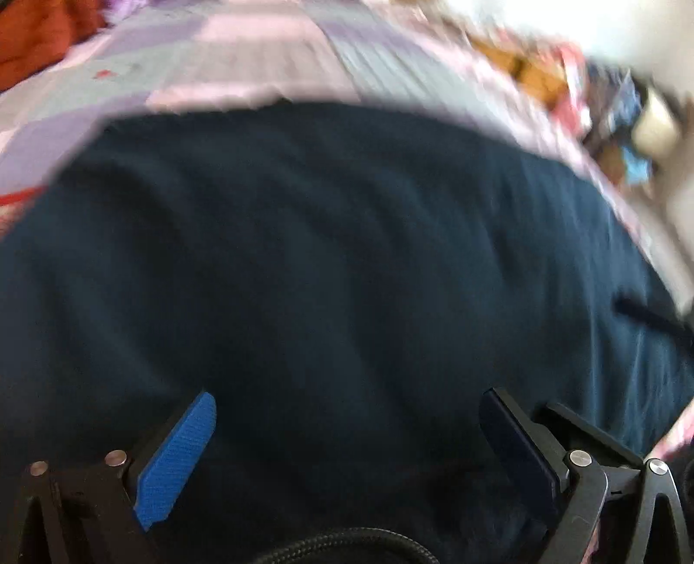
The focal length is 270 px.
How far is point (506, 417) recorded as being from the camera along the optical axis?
7.7 cm

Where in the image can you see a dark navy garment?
(348, 261)

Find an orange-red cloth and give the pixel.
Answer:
[39,34]

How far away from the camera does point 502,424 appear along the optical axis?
0.078 meters
